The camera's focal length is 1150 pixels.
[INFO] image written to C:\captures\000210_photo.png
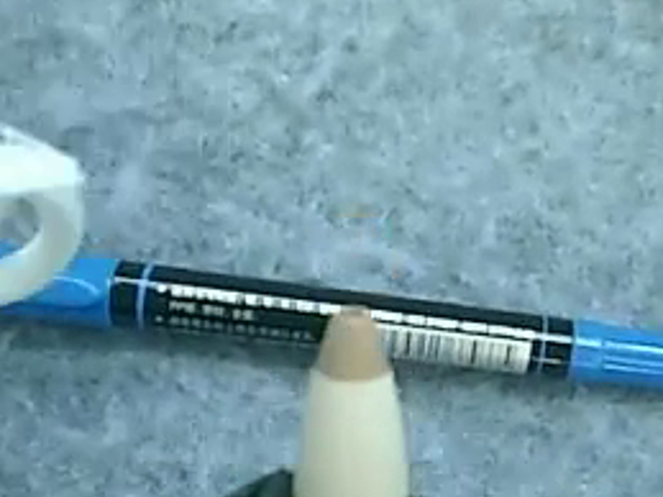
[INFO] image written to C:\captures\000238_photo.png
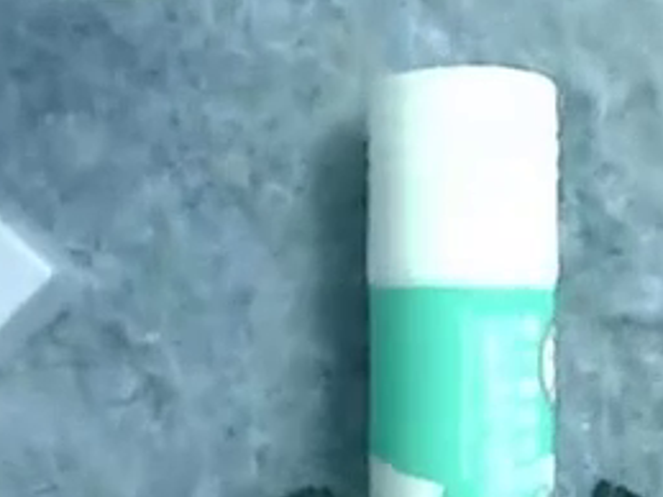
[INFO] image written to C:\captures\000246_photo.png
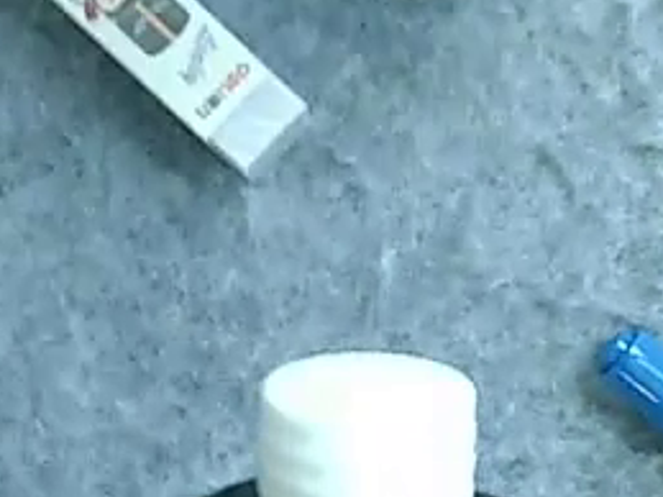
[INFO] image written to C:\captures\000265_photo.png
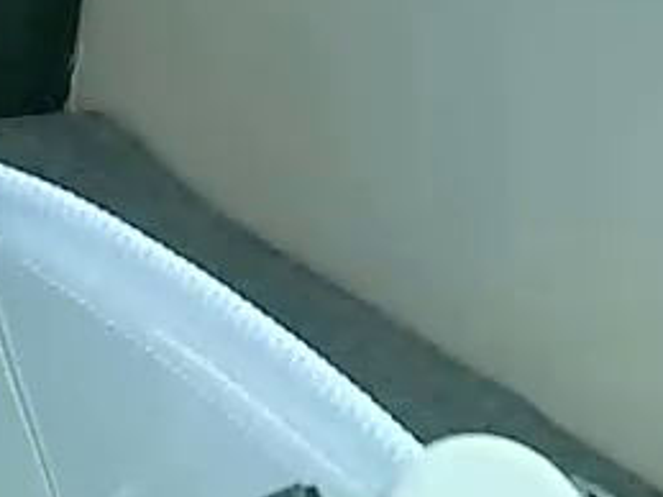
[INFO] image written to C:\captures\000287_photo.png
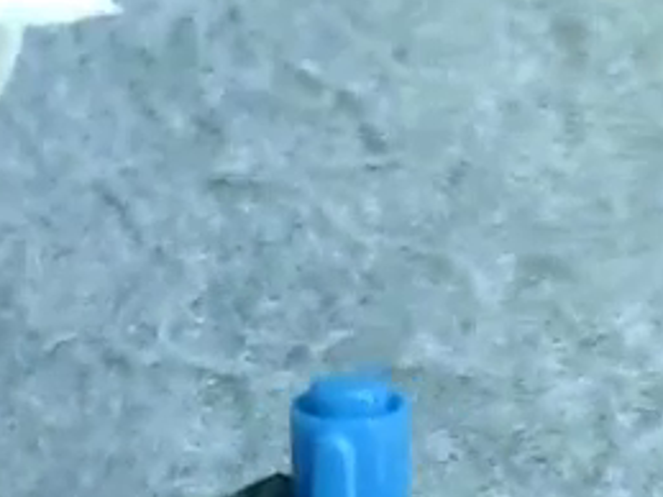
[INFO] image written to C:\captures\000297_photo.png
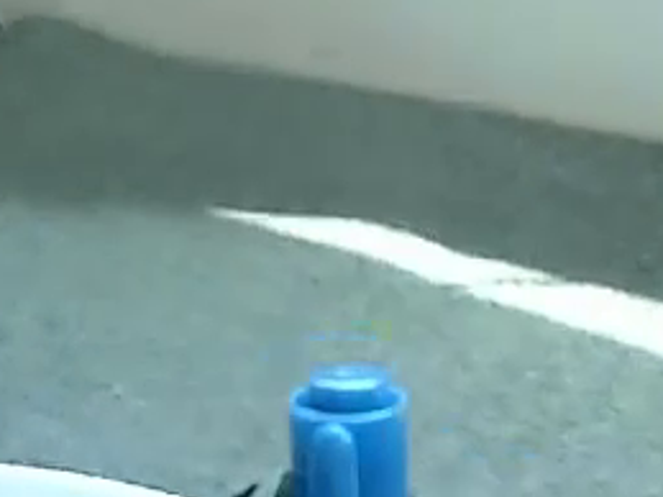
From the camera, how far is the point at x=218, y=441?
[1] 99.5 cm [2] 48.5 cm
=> 2
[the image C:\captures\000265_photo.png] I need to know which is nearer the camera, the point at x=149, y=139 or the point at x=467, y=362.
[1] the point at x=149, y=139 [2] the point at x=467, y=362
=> 2
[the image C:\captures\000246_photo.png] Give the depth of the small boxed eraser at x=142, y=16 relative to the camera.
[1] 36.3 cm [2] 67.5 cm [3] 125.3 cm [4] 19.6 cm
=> 4
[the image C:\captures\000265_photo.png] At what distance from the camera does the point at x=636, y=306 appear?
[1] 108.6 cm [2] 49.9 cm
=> 2
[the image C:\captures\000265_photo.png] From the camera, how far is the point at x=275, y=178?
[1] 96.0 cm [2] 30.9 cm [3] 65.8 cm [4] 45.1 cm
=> 3
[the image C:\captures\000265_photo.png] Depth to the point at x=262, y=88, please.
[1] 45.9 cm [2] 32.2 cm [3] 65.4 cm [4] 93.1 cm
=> 3
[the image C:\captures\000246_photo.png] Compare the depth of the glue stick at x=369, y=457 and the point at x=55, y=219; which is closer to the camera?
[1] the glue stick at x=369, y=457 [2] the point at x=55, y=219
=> 1
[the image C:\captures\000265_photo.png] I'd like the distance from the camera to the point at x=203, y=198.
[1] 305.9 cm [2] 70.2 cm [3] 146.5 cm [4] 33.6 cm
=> 2
